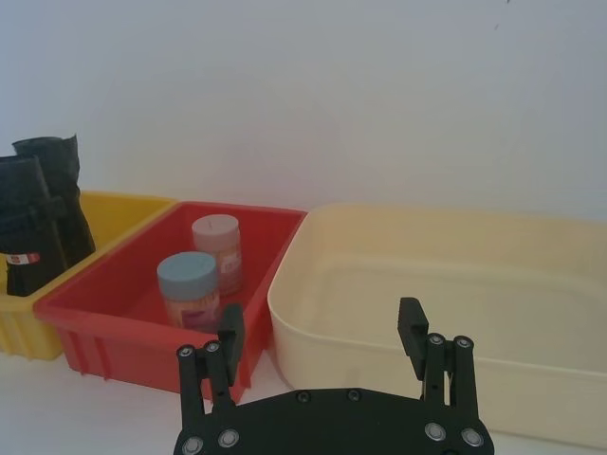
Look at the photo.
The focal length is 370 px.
Query: From the camera's viewpoint, is the cream tub at (446, 285) closer in than the spot at (297, 442)? True or false?
Result: false
Query: Compared with the spot at (150, 170), is the spot at (264, 390) closer to the camera? True or false?
Result: true
Query: Which one is more in the foreground, the spot at (554, 342) or the spot at (85, 335)?
Result: the spot at (85, 335)
Query: Of the spot at (76, 374) and the spot at (590, 88), which is a longer way from the camera?
Result: the spot at (590, 88)
Query: Give an estimate of the distance between the spot at (85, 335) and the cream tub at (446, 285). Round it.
Result: 0.37 m
Query: Give the 3D distance separating the spot at (76, 374) and the spot at (590, 88). Round it.
Result: 0.58 m
